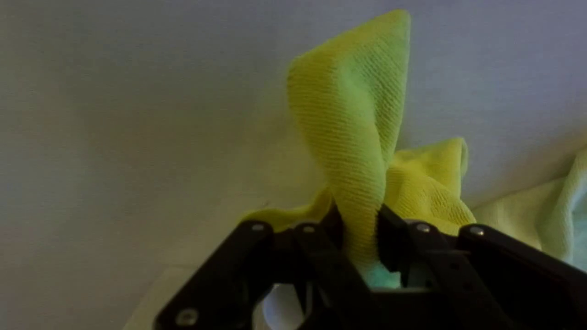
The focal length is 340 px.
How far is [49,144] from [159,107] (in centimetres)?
12.6

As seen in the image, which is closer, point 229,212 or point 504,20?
point 504,20

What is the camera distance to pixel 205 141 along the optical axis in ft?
1.117

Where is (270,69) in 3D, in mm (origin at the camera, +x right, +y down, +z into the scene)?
(-22, -89, 307)

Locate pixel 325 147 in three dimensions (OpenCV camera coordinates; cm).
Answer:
(1.2, -0.8, 13.3)

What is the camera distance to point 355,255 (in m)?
0.102

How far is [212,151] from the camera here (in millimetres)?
345

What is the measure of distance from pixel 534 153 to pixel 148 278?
45.4 cm

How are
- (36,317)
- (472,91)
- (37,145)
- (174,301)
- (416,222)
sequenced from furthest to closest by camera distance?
(36,317)
(37,145)
(472,91)
(416,222)
(174,301)

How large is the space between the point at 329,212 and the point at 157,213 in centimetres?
29.0

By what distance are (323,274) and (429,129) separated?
269 mm

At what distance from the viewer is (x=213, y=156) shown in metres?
0.347

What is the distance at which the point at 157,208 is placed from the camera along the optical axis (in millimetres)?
377

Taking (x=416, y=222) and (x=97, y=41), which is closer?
(x=416, y=222)

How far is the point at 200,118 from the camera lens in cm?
33.0

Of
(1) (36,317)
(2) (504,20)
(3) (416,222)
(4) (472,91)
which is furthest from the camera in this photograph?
(1) (36,317)

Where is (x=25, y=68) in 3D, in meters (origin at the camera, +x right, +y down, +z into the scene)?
(-0.249, -0.092, 0.312)

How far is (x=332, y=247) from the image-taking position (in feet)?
0.357

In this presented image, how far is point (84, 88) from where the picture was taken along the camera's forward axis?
320mm

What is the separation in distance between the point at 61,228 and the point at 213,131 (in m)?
0.223

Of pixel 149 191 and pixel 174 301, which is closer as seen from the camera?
pixel 174 301

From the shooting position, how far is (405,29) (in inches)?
5.84

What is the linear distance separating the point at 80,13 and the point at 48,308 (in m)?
0.380
